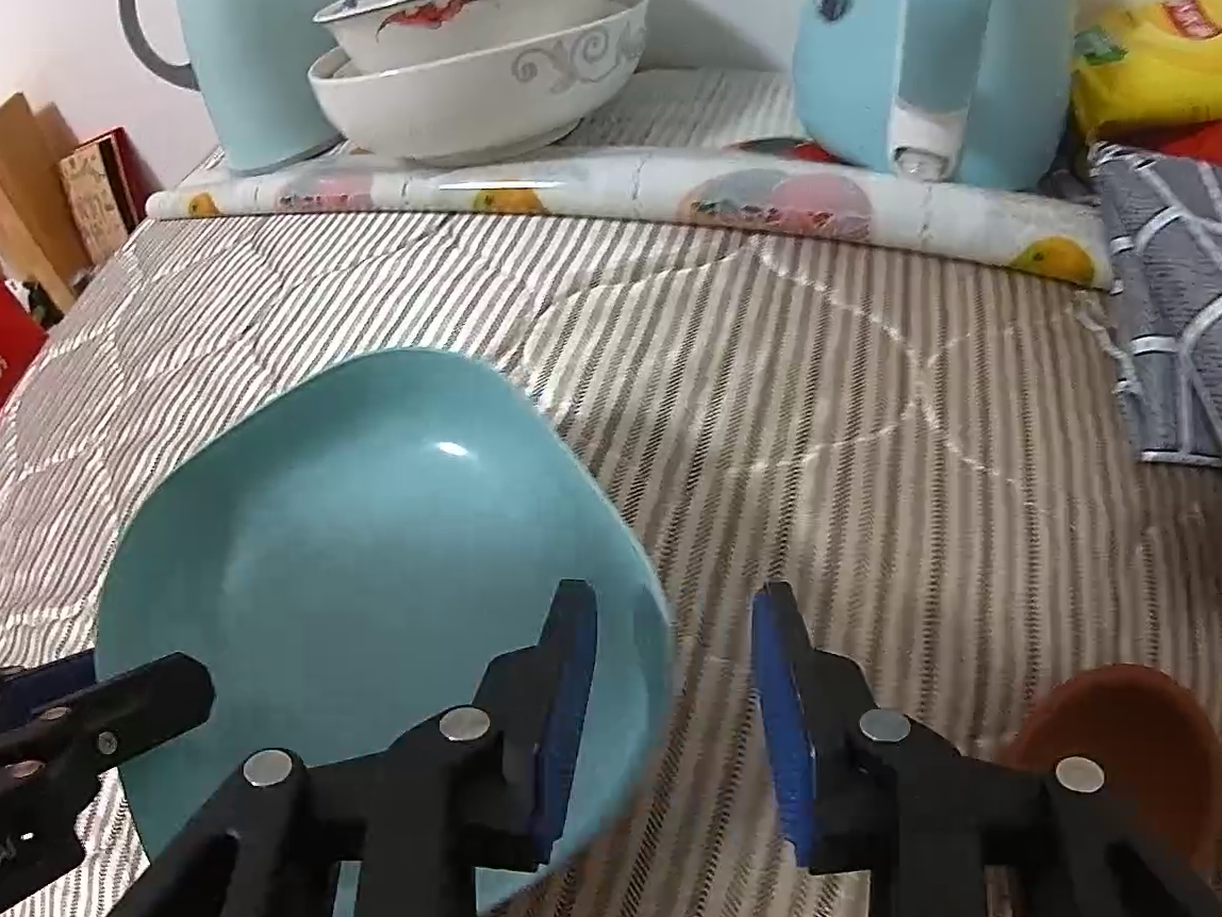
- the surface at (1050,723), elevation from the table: 0.03 m
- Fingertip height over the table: 0.05 m
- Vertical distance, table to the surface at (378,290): 0.00 m
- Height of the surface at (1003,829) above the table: 0.10 m
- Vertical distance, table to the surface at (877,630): 0.00 m
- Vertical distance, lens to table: 0.18 m
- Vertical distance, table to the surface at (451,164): 0.02 m
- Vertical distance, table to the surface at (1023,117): 0.05 m
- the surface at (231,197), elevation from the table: 0.02 m
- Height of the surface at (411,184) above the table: 0.02 m
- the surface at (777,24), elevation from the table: 0.03 m
